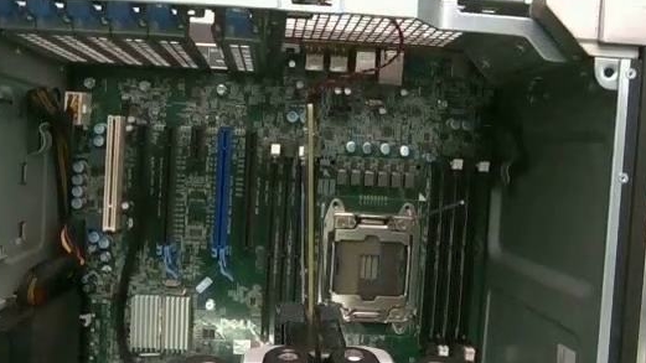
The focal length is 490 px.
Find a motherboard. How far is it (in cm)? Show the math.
Location: (190, 196)
Edge pixels: (82, 227), (476, 212)
Size in the image = √((476 − 82)² + (227 − 212)²) = 394 px
Actual size ≈ 30.4 cm
Depth = focal length × actual size / size in the image = 490 × 30.4 / 394 = 37.8 cm
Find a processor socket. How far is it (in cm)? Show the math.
Location: (368, 258)
Edge pixels: (366, 321), (371, 214)
Size in the image = √((371 − 366)² + (321 − 214)²) = 107 px
Actual size ≈ 8.3 cm
Depth = focal length × actual size / size in the image = 490 × 8.3 / 107 = 38.0 cm
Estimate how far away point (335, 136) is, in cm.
37.7
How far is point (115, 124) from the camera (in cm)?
35.9
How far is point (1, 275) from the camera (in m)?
0.29
